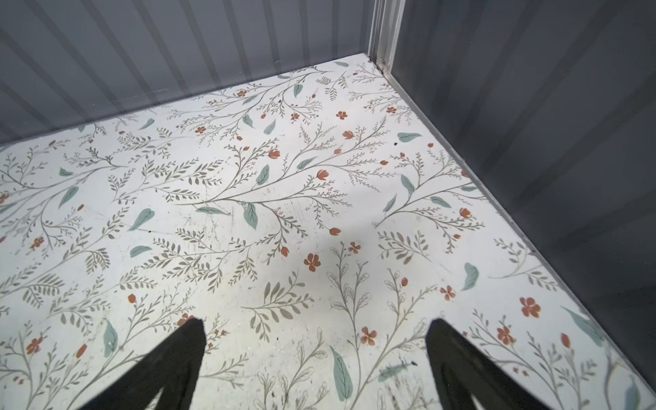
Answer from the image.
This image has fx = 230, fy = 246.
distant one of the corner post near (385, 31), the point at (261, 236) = the corner post near (385, 31)
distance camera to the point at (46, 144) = 34.9 centimetres
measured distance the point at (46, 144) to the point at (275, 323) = 43.9 centimetres
